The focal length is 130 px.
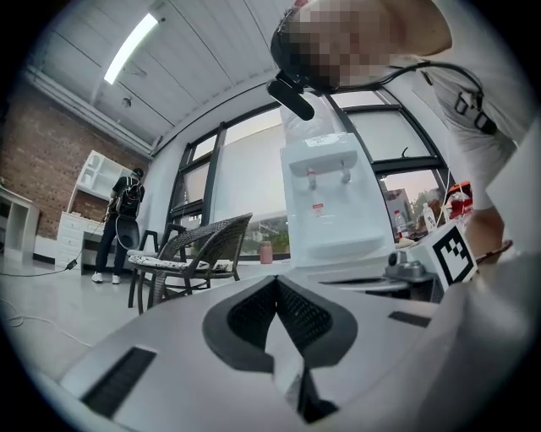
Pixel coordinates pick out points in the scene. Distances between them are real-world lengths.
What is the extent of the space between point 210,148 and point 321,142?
2160mm

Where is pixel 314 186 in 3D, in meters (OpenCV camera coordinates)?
(0.136, -0.096, 0.406)

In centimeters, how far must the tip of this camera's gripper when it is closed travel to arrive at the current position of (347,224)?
32.3

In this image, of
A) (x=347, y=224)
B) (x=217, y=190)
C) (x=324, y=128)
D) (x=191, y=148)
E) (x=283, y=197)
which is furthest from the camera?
(x=191, y=148)

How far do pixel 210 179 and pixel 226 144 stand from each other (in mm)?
661

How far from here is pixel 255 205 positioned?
1.241 meters

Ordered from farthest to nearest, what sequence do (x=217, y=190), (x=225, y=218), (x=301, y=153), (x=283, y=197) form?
(x=217, y=190) > (x=225, y=218) > (x=283, y=197) > (x=301, y=153)

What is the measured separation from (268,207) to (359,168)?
0.891 meters

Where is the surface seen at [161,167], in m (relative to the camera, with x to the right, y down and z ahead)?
(-1.953, -0.832, 1.729)

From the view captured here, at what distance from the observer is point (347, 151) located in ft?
1.222

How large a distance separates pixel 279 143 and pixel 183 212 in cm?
154.7

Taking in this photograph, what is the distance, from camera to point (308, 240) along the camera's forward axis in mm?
369

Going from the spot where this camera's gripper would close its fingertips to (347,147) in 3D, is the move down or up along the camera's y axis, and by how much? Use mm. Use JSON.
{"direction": "up", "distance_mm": 289}

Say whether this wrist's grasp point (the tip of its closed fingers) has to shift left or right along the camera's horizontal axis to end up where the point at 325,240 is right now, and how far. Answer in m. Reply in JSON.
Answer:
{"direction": "right", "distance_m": 0.146}

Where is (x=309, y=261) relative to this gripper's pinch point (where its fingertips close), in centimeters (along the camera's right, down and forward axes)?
(9.2, 7.5, 21.7)

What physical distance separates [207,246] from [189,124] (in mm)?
2583

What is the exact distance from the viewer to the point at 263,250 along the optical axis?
738 mm

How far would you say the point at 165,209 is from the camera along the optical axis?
1603 millimetres

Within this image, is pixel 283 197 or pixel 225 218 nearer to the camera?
pixel 283 197

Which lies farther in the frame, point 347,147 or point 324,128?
point 324,128

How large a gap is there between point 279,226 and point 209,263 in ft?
2.608

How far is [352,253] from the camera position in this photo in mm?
290

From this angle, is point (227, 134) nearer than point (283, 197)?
No

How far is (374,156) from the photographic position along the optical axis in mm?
926

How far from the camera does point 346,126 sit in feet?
3.375

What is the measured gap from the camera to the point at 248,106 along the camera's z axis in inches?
64.33

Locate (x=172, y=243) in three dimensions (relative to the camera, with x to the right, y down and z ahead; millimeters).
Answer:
(-567, 163, 607)
